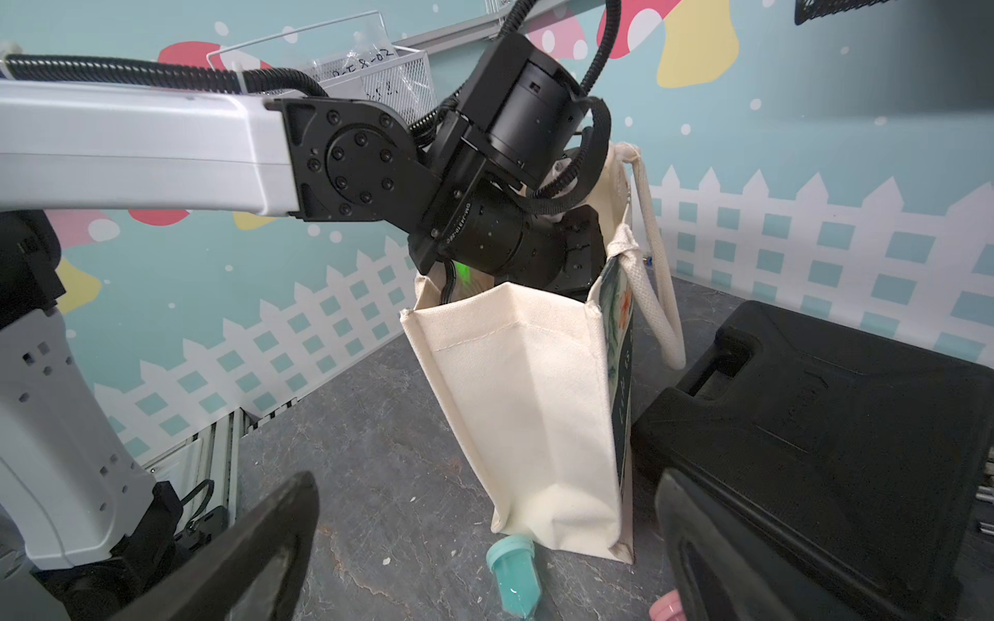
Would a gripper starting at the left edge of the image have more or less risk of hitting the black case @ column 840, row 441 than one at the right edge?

less

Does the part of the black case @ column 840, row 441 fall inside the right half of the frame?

yes

